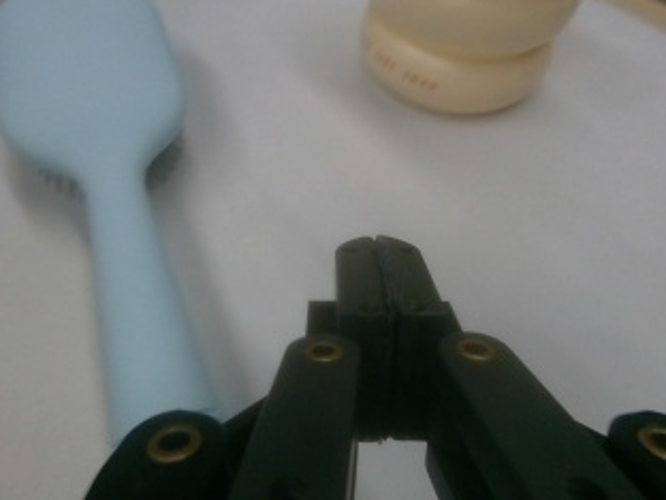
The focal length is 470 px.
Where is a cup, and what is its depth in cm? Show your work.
Pixel: (464, 52)
Edges: (366, 51), (549, 51)
Apparent size = 549 - 366 = 183 px
True size ≈ 9.0 cm
Depth = focal length * true size / apparent size = 470 * 9.0 / 183 = 23.1 cm
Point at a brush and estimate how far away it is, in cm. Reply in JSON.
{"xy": [88, 84], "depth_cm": 18.7}
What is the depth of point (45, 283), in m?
0.17
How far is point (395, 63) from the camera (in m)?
0.23
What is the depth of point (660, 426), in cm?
5.9
